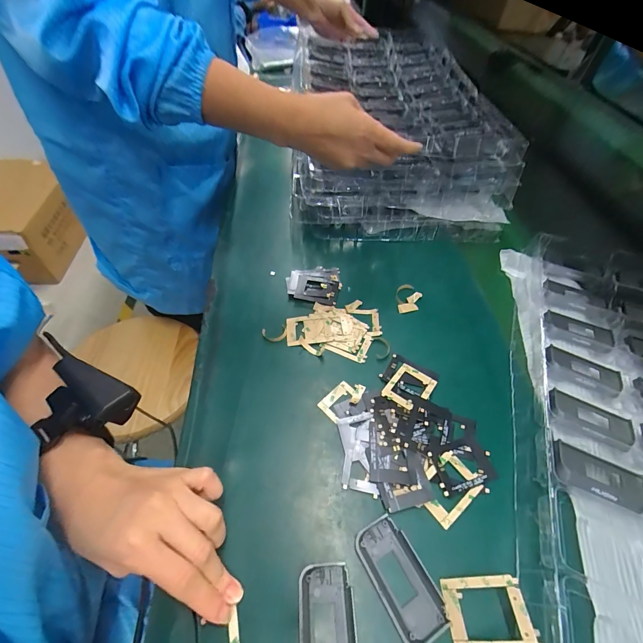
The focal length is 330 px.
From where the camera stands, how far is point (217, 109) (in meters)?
0.342

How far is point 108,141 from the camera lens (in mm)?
406

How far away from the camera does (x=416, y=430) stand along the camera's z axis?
0.310 m

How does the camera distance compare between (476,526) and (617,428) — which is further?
(617,428)

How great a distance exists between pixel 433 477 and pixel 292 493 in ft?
0.403

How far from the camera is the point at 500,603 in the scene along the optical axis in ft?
0.762

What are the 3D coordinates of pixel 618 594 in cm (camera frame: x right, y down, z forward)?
(21.4, 19.6, 23.8)

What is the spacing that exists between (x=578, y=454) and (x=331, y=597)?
0.242 metres

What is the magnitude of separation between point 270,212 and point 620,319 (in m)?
0.507

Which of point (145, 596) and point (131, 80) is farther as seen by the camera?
point (145, 596)

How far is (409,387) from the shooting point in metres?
0.345

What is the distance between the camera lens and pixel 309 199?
18.57 inches

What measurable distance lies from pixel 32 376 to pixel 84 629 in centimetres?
21.0

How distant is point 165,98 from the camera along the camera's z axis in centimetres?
30.6

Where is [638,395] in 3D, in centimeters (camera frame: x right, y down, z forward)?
(32.9, 7.7, 34.3)

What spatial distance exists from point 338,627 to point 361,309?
293 millimetres

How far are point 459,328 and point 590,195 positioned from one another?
0.666m

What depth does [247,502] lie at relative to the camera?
11.01 inches

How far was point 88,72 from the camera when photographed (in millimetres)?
291

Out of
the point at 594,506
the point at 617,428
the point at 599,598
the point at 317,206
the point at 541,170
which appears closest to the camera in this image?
the point at 599,598

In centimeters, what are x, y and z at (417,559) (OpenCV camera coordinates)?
(7.4, 18.3, 25.4)

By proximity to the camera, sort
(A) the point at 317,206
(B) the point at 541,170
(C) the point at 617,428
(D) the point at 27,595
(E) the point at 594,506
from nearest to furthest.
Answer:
(D) the point at 27,595, (E) the point at 594,506, (C) the point at 617,428, (A) the point at 317,206, (B) the point at 541,170

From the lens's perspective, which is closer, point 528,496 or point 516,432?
point 528,496
